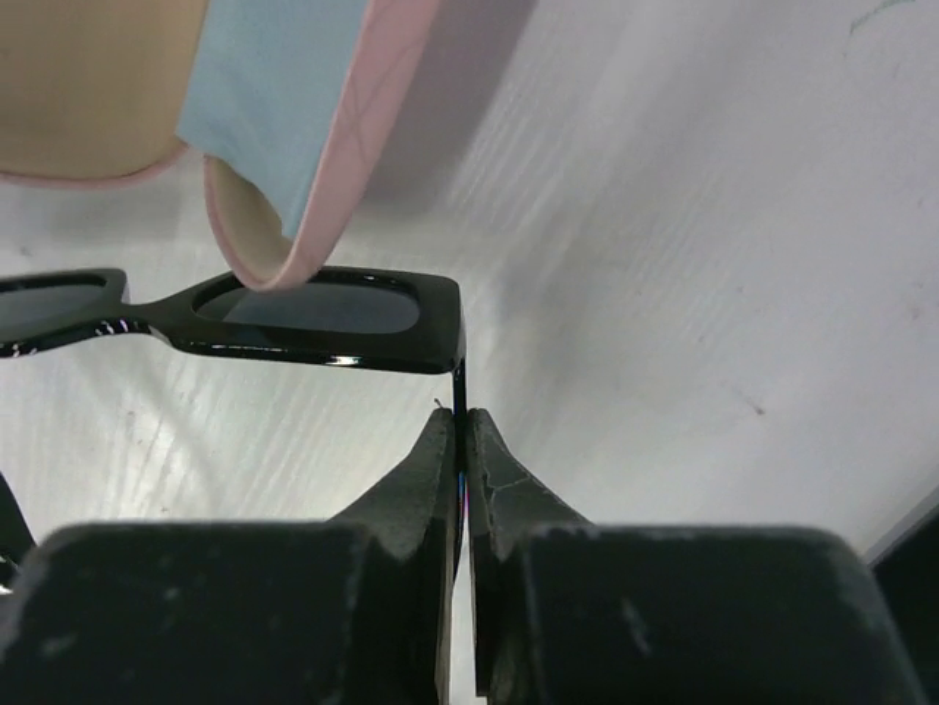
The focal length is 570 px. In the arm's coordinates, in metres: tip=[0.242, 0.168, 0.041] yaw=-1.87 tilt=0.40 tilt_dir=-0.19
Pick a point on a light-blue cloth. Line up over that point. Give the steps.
Light-blue cloth: at (272, 58)
Going straight down, the gripper lands at: (467, 358)
Gap right in the picture ≈ -0.043 m
Gap up in the picture ≈ 0.083 m
Picture right, in the arm's axes = (cos(yaw), sin(yaw)) = (cos(-1.87), sin(-1.87)) = (-0.295, -0.956)
Picture up, in the arm's axes = (-sin(yaw), cos(yaw)) = (0.956, -0.295)
Move = gap right × picture right + gap up × picture up = -0.043 × (-0.295, -0.956) + 0.083 × (0.956, -0.295) = (0.092, 0.017) m
New position = tip + move = (0.242, 0.168) + (0.092, 0.017) = (0.334, 0.185) m
Length of the move = √(0.092² + 0.017²) = 0.094 m
Lined up already (within 0.02 m)? 0.094 ≥ 0.02, so no
